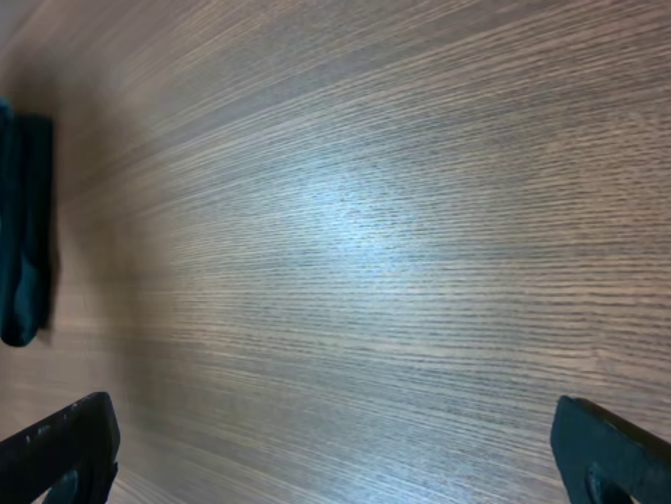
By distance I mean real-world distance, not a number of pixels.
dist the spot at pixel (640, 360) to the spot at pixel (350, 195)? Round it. That's roughly 15 cm.
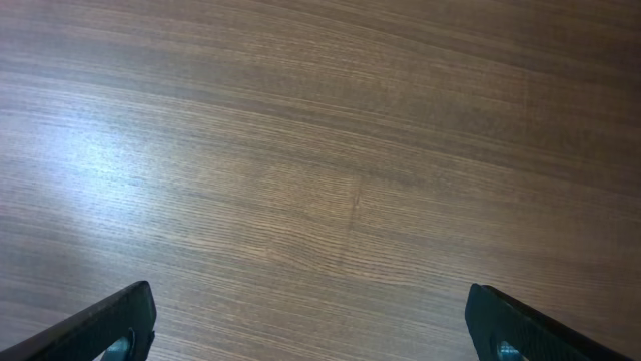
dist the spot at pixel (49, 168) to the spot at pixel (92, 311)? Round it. That's roughly 35 cm.
